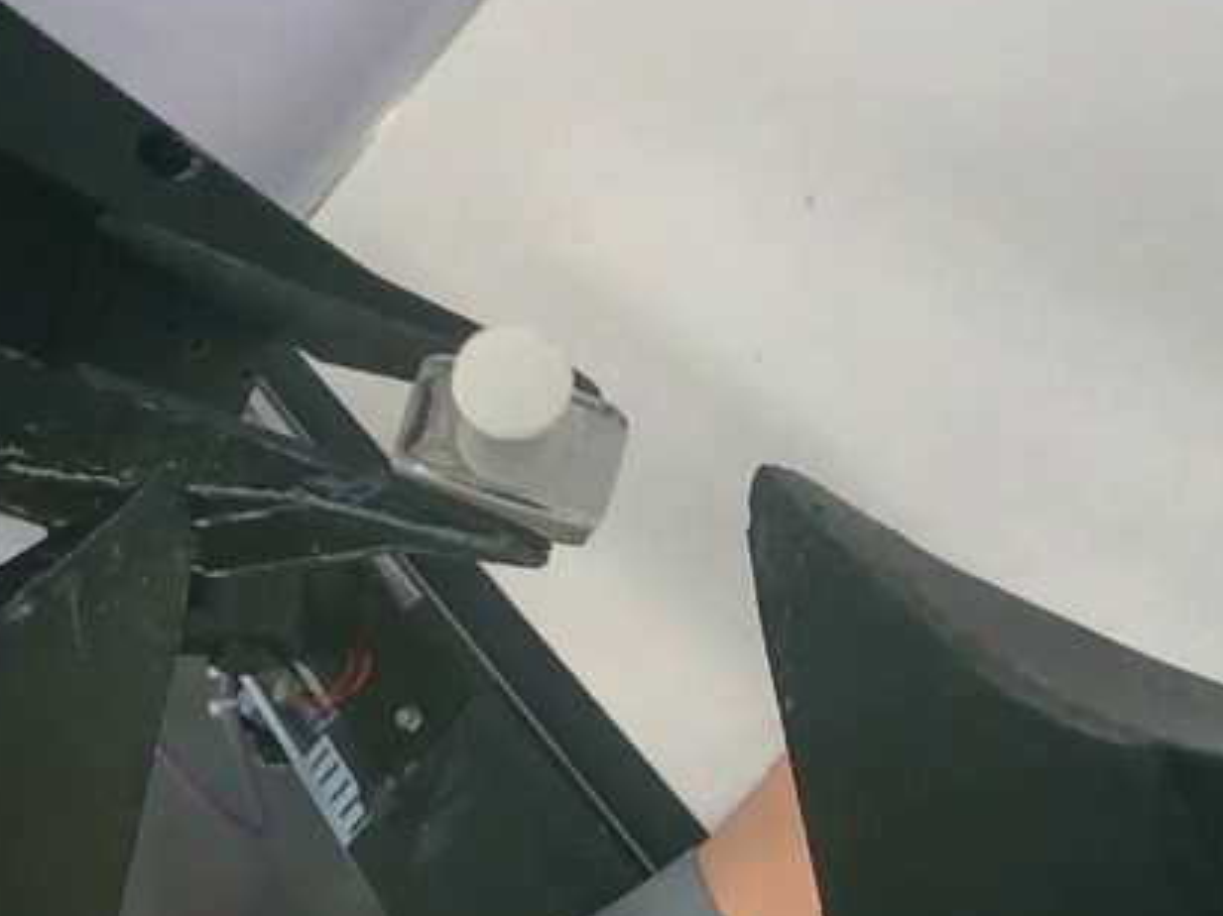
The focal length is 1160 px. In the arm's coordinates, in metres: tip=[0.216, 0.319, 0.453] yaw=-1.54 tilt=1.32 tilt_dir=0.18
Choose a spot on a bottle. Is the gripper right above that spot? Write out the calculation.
Bottle: at (513, 438)
Where the gripper would land: (1006, 733)
Gap right in the image ≈ -0.003 m
Gap up in the image ≈ 0.012 m
Image right, in the arm's axes = (cos(yaw), sin(yaw)) = (cos(-1.54), sin(-1.54)) = (0.031, -1.000)
Image up, in the arm's axes = (-sin(yaw), cos(yaw)) = (1.000, 0.031)
Move = gap right × image right + gap up × image up = -0.003 × (0.031, -1.000) + 0.012 × (1.000, 0.031) = (0.012, 0.003) m
New position = tip + move = (0.216, 0.319) + (0.012, 0.003) = (0.228, 0.322) m
Distance to move = √(0.012² + 0.003²) = 0.012 m
Lined up (within 0.02 m)? 0.012 < 0.02, so yes
